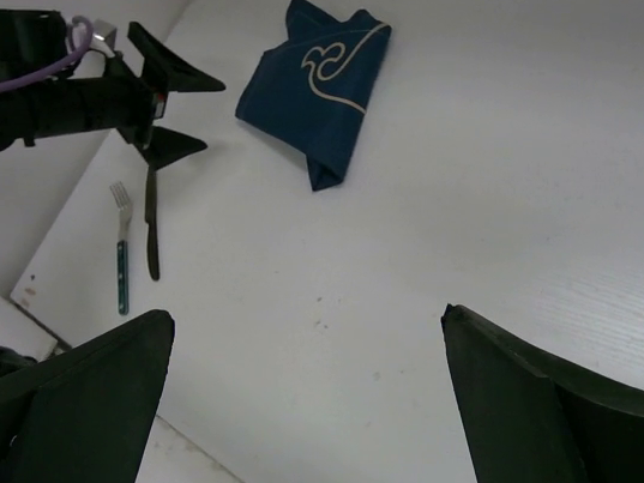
- nearer to lens (the point at (609, 155) / the point at (384, 18)): the point at (609, 155)
- distance between the point at (229, 185) and the point at (327, 258): 19.9 cm
- the point at (327, 258) range from camera: 54.4 cm
- camera proximity the point at (182, 188) vs the point at (122, 474): the point at (122, 474)
- point-to-point distance the point at (609, 155)–the point at (384, 18): 35.3 cm
- range to the point at (229, 185): 65.5 cm
- the point at (150, 345) depth from viewpoint: 12.9 cm
- measured distance the point at (122, 474) to the point at (150, 345): 3.3 cm
